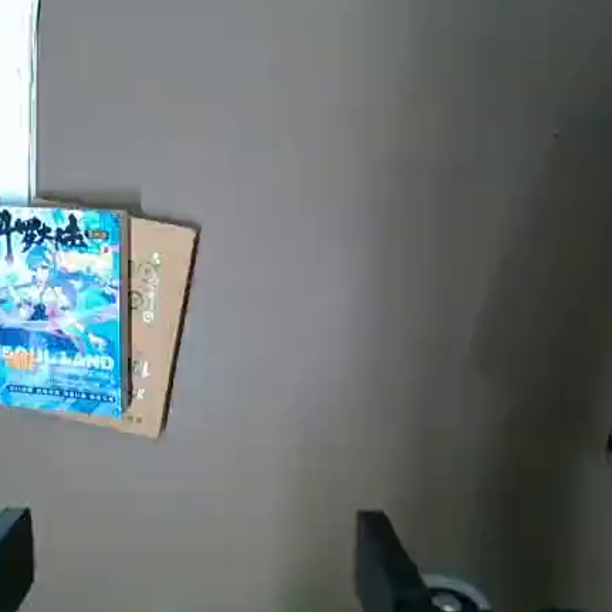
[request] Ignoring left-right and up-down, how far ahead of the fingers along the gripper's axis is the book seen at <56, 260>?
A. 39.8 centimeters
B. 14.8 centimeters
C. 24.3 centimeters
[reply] A
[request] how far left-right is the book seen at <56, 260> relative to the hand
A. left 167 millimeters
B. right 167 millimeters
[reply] A
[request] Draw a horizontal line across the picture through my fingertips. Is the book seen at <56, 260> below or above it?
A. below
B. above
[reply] B
